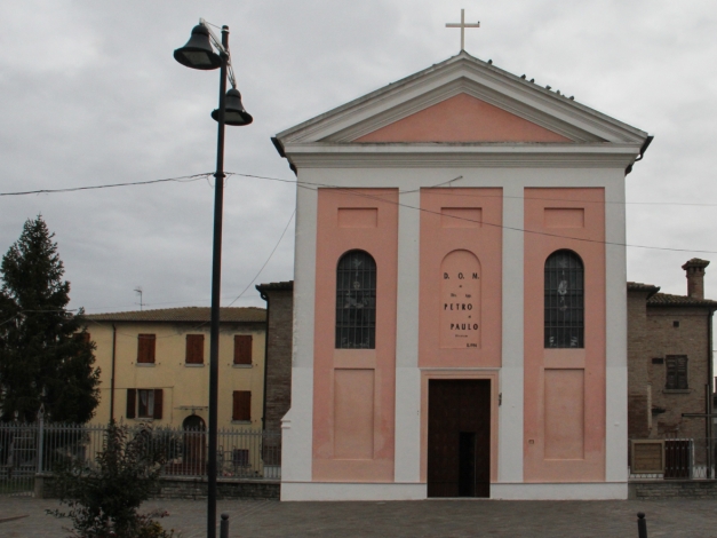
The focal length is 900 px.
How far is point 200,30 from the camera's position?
11835mm

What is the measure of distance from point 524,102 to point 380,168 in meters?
3.64

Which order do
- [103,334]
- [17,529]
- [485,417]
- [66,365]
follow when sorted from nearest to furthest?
[17,529] → [485,417] → [66,365] → [103,334]

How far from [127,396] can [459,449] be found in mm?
26375

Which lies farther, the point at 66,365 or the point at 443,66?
the point at 66,365

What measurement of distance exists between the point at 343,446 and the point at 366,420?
754mm

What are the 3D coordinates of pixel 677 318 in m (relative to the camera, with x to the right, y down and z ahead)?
(11.34, 1.77, 31.60)

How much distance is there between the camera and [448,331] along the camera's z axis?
66.3 ft

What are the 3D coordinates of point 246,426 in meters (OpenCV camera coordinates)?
(-4.94, 6.95, 40.47)

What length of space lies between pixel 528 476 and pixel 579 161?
7.16m

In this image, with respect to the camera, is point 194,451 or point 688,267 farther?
point 688,267

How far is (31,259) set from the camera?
30513 millimetres

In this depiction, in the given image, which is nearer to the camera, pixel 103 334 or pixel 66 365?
pixel 66 365

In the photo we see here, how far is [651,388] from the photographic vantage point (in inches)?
1222

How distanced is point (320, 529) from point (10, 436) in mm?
11278

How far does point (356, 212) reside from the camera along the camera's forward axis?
20.9 m

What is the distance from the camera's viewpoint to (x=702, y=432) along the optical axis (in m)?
30.9

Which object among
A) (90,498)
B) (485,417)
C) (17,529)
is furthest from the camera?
(485,417)

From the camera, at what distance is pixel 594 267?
66.1 ft

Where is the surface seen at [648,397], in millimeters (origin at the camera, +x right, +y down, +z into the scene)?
(8767, 3887, 26902)

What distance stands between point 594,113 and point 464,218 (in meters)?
3.76

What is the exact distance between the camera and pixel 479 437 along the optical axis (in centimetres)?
1986

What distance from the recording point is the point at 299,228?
68.3 ft
